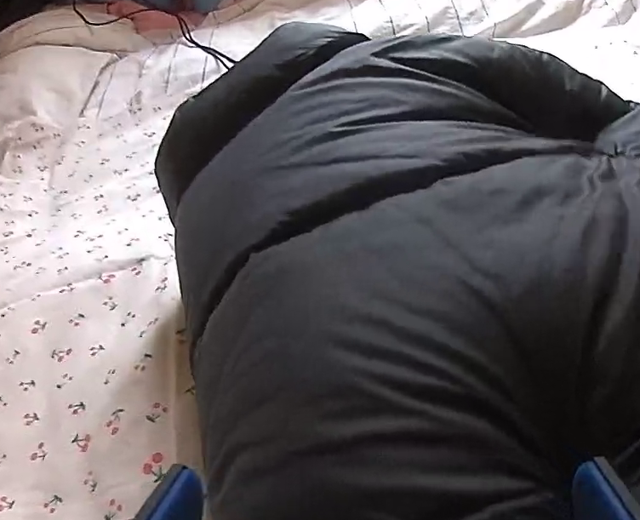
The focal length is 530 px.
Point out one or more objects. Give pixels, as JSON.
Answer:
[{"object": "jacket", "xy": [471, 291]}]

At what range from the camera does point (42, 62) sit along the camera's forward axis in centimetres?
74.9

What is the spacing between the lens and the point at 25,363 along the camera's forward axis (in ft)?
1.122

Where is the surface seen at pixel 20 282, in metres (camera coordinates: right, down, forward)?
(-0.281, 0.012, 0.437)

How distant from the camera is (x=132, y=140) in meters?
0.664

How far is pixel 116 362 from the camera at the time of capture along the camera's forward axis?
1.052 feet

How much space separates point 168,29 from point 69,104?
270 mm

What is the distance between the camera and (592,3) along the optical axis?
2.544 feet

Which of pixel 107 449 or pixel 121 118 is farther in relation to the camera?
pixel 121 118

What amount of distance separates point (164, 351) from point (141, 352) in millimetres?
17

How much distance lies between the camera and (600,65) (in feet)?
2.029

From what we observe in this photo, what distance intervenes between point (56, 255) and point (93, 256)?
0.201 feet

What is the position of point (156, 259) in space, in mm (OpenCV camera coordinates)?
(-130, -3, 406)

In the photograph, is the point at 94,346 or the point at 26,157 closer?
the point at 94,346

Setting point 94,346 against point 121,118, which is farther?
point 121,118

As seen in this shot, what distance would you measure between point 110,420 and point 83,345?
0.078 meters

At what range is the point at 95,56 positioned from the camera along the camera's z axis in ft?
2.639

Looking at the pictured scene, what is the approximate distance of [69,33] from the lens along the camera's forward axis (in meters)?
0.803
